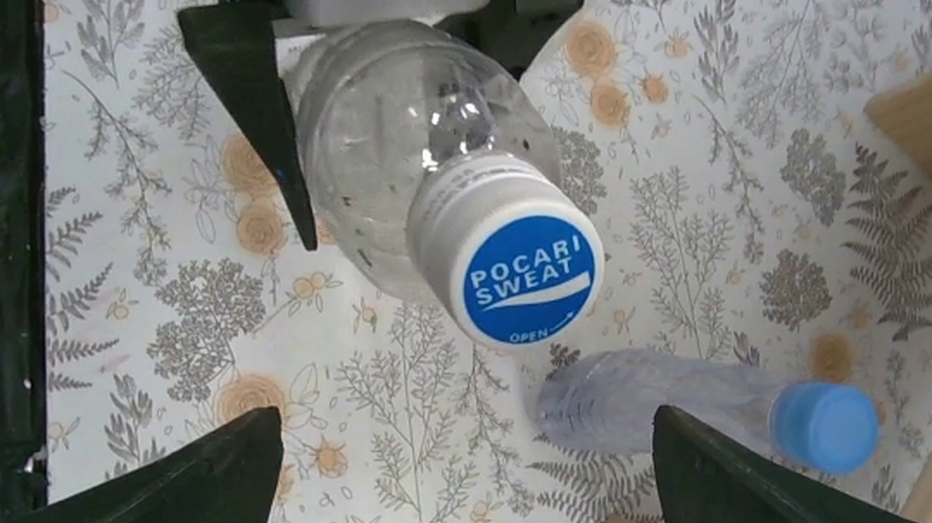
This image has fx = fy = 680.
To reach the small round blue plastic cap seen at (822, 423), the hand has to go right.
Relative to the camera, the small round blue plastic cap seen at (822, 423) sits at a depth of 23.7 centimetres.
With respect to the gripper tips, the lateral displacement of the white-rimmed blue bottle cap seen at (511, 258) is 0.8 centimetres to the right.
